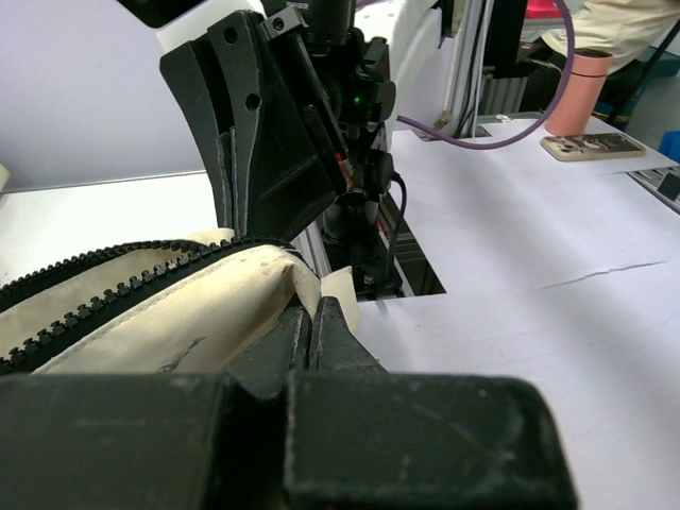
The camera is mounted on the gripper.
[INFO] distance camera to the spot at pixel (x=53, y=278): 133 mm
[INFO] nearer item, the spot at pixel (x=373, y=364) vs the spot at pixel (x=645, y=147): The spot at pixel (x=373, y=364)
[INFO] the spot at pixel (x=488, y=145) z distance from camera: 690 mm
